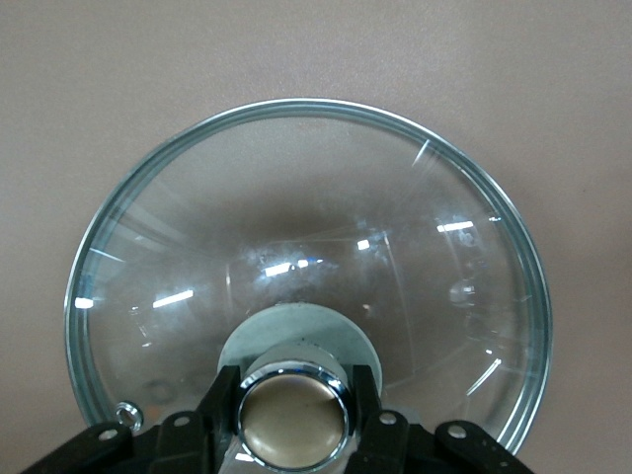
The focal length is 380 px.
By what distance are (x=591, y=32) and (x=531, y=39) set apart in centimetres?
2.8

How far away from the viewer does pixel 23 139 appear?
0.590 feet

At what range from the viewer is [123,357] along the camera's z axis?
0.199 metres

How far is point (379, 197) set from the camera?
187mm

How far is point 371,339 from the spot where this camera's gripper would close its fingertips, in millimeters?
53

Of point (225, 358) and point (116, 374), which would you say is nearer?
point (225, 358)

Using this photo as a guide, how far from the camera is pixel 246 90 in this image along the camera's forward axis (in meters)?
0.179

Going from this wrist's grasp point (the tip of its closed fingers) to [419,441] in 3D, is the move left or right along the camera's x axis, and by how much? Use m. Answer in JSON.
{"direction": "right", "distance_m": 0.040}

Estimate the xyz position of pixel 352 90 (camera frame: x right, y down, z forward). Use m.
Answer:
(0.016, -0.072, 0.181)

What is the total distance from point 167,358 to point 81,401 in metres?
0.049

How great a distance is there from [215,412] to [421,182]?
0.441 ft

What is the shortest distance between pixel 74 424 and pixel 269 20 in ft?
0.761

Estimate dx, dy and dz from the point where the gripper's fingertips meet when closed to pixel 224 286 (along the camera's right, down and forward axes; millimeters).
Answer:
(-37, -39, 28)

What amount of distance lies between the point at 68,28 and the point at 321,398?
0.193m

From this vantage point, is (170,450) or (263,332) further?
(263,332)

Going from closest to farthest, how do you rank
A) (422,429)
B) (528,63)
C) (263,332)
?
(422,429) < (263,332) < (528,63)

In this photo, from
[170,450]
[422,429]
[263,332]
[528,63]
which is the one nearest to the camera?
[170,450]

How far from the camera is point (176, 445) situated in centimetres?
10.0

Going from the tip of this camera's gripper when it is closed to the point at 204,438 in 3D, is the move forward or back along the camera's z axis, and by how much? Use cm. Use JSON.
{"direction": "back", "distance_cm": 5.7}

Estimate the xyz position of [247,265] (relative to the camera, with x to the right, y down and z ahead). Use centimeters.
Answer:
(-3.6, 1.2, 19.0)

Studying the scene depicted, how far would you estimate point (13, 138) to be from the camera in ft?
0.589

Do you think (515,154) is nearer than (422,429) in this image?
No

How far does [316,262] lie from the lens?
0.625 feet

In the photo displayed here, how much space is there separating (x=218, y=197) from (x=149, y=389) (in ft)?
0.359

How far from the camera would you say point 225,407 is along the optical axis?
5.38 inches

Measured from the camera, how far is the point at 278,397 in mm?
134

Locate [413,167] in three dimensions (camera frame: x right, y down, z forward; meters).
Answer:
(0.046, -0.036, 0.186)
